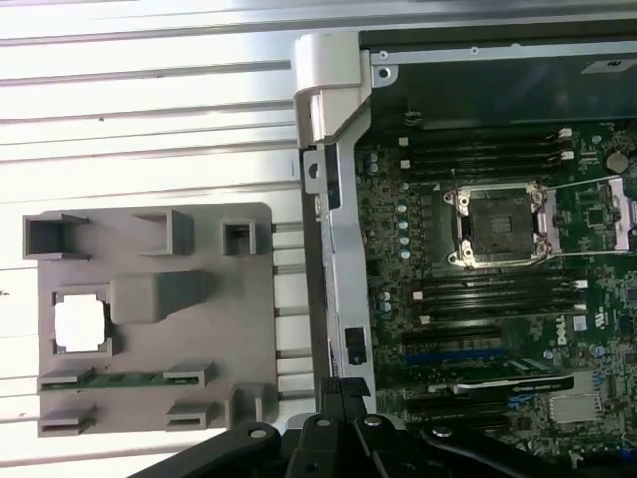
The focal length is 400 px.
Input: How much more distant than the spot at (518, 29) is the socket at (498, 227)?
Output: 5.8 in
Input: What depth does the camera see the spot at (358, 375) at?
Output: 8.1 in
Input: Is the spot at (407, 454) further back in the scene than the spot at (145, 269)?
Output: no
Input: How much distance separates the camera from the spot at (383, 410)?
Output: 13.9 in
